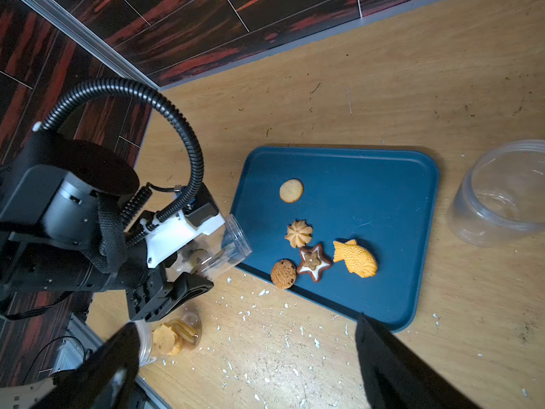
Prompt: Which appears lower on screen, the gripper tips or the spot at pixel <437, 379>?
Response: The spot at pixel <437, 379>.

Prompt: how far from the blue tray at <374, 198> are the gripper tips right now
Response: About 29.7 cm.

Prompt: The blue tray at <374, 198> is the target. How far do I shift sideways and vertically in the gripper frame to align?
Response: Right 18.0 cm, down 5.1 cm.

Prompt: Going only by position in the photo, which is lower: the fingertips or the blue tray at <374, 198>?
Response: The fingertips.

